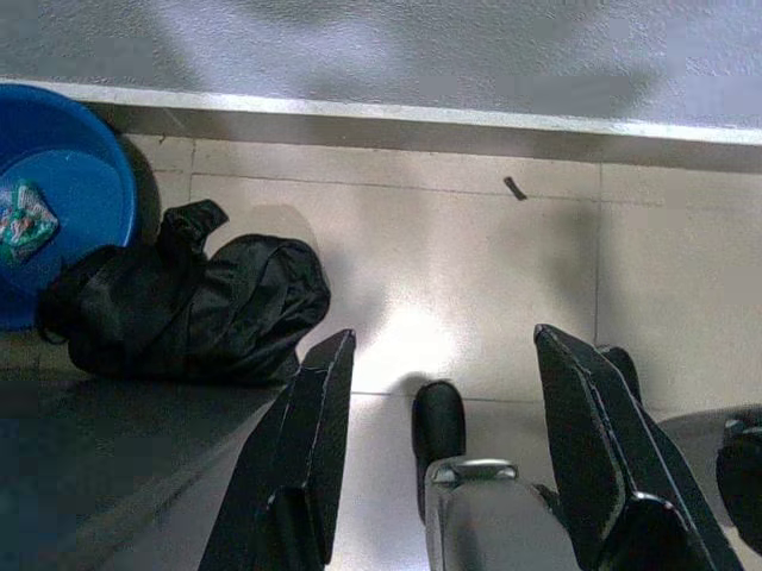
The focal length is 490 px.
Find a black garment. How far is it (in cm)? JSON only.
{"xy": [141, 312], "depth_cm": 52.7}
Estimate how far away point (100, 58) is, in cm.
51.6
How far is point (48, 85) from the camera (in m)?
0.581
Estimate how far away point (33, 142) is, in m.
0.647
